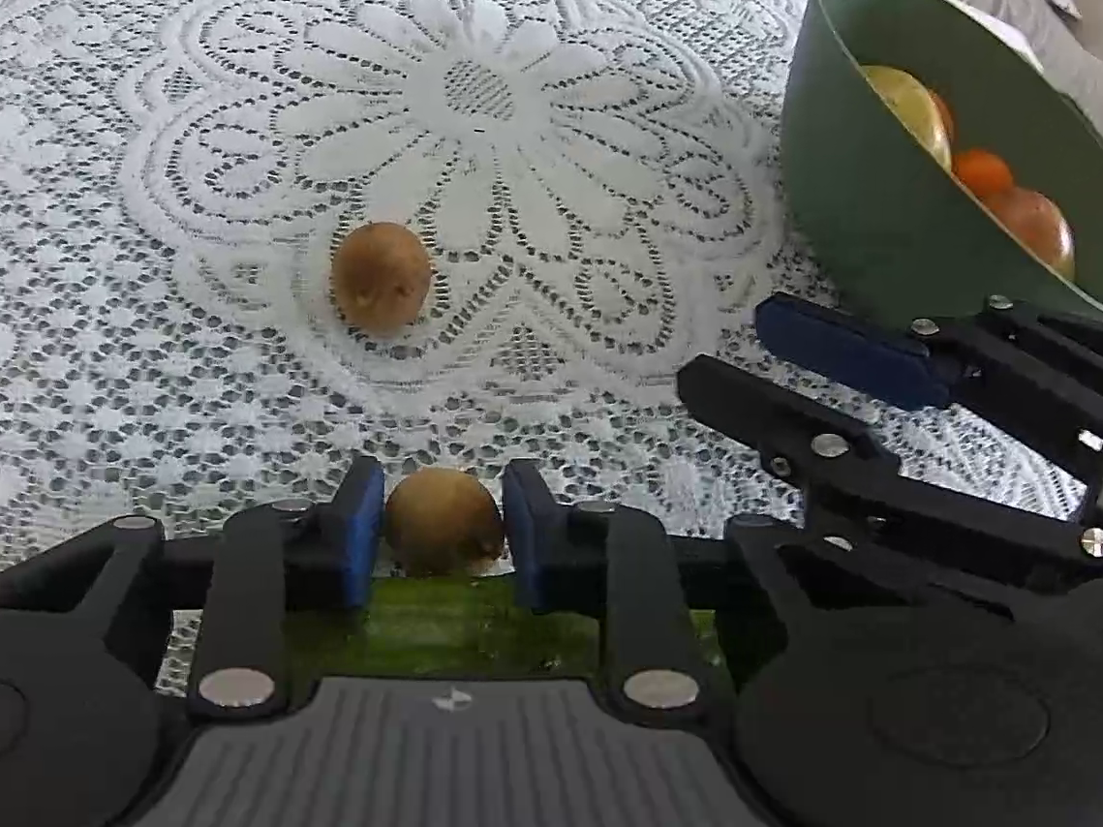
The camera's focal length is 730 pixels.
Could you work out the distance between the green bowl seen at (902, 238) and the small round fruit seen at (380, 273) in mm? They're about 158 mm apart.
How wide do my fingers need to spread to hold the small round fruit seen at (380, 273) in mm? Close to 26 mm.
Need depth of the small round fruit seen at (380, 273) from the camera. [mm] Depth: 185 mm.
